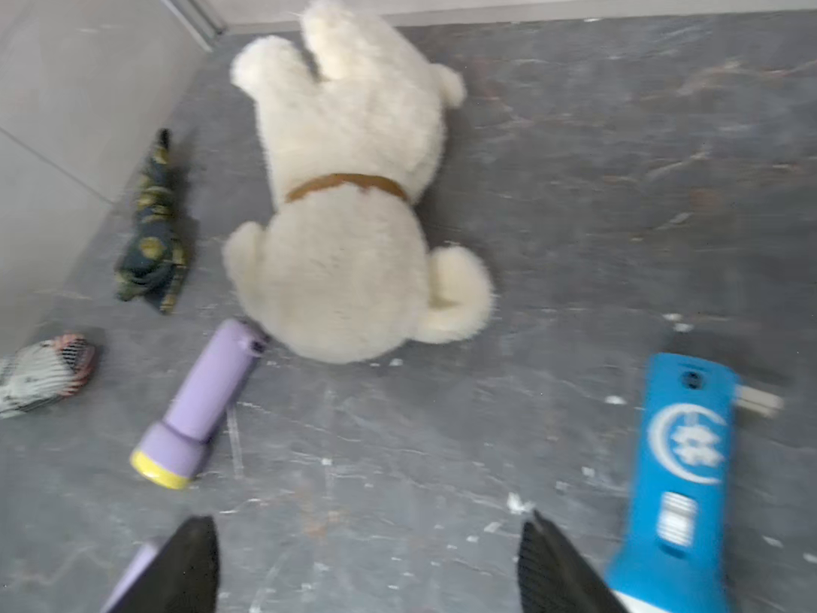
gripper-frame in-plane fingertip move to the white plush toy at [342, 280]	Left: 2.0 centimeters, then down: 5.6 centimeters.
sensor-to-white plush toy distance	29.1 centimeters.
